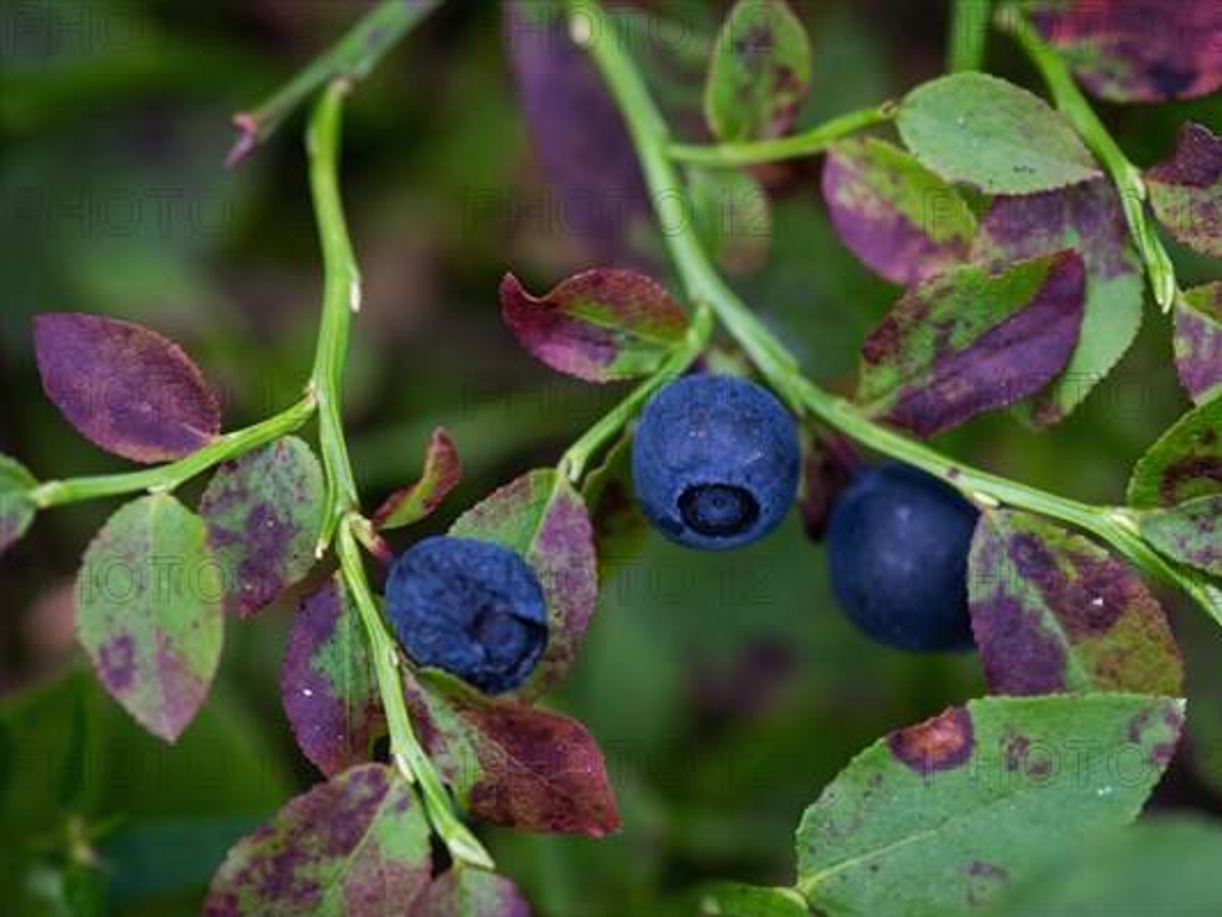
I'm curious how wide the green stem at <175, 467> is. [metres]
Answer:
0.001 m.
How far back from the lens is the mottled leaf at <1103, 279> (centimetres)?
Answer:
11.0 cm.
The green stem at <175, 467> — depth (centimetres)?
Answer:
10.4 cm.
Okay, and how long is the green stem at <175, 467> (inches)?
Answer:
0.5 in.
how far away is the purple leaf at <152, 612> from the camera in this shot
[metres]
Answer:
0.100 m.
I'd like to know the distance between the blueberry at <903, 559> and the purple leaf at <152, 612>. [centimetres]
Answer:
3.4 cm.
